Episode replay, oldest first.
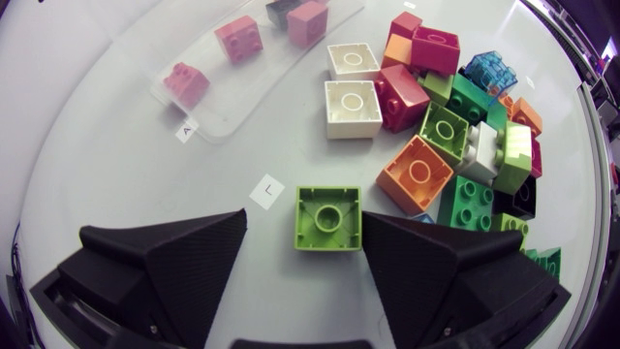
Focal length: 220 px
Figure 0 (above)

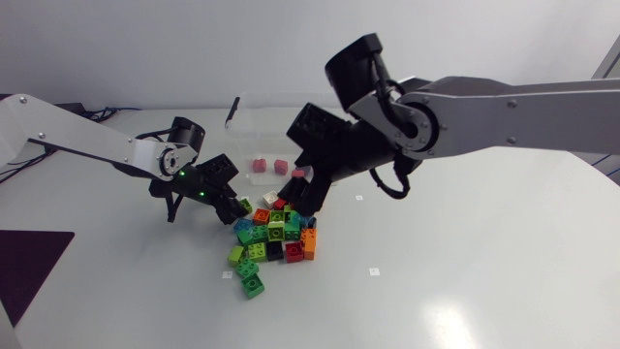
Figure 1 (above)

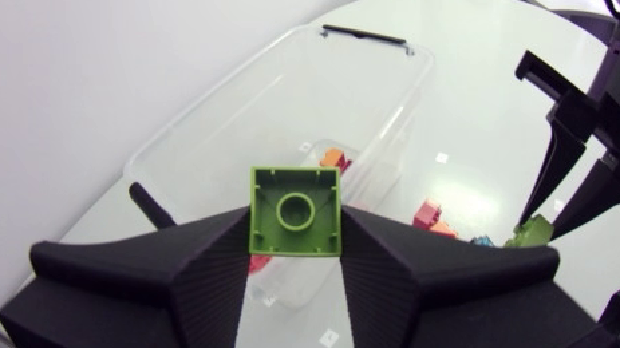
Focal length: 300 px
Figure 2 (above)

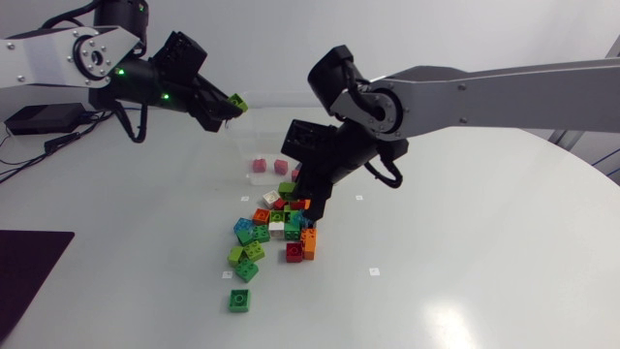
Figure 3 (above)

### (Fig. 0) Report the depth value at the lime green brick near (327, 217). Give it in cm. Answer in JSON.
{"estimate_cm": 10.8}

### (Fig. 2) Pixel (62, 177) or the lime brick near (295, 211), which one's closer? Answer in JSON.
{"estimate": "lime brick near (295, 211)"}

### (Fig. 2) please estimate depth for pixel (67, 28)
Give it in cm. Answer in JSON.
{"estimate_cm": 31.8}

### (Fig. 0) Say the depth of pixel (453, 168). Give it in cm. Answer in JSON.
{"estimate_cm": 11.6}

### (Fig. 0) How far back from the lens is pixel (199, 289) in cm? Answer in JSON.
{"estimate_cm": 6.0}

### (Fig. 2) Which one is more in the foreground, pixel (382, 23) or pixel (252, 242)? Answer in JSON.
{"estimate": "pixel (252, 242)"}

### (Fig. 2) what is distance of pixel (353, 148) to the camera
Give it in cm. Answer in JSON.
{"estimate_cm": 44.8}

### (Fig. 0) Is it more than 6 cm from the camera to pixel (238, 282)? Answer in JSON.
{"estimate": true}

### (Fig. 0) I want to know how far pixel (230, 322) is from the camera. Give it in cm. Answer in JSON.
{"estimate_cm": 10.0}

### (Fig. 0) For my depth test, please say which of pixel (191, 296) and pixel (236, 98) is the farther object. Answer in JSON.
{"estimate": "pixel (236, 98)"}

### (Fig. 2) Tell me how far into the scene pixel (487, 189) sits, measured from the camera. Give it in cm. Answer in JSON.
{"estimate_cm": 36.0}

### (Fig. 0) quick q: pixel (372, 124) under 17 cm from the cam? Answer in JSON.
{"estimate": true}

